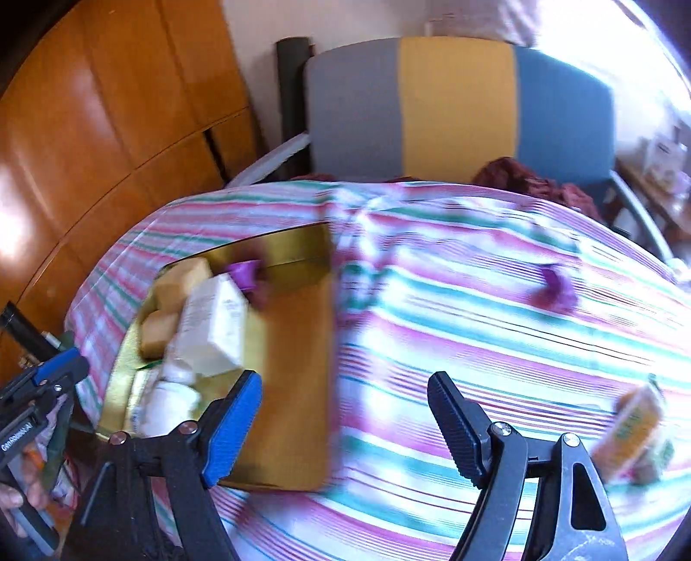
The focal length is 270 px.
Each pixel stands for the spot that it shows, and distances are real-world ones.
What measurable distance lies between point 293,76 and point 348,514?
4.115ft

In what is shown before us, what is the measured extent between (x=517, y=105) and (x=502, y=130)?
0.105 meters

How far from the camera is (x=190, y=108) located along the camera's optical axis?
79.5 centimetres

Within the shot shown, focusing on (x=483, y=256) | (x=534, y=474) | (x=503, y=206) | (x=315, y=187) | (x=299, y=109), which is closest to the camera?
(x=534, y=474)

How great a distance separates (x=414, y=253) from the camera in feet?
1.021

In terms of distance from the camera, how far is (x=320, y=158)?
932mm

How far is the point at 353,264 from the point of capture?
31.9 centimetres

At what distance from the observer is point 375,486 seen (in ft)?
0.538

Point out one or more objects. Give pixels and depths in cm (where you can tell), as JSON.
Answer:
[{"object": "white box", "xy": [216, 332], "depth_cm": 22.6}, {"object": "small yellow-orange carton", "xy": [631, 436]}]

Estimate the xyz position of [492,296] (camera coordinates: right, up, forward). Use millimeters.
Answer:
(163, 5, 259)

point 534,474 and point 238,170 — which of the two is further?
point 238,170

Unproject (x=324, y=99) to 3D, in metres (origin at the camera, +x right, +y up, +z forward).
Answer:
(-0.071, 0.737, 0.764)

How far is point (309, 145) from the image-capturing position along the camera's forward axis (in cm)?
91.5

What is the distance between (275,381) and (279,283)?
0.427 feet

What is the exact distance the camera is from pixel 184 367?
0.227 metres

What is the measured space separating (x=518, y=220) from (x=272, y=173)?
0.851 meters

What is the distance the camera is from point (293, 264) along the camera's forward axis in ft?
1.115

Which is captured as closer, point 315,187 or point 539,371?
point 539,371
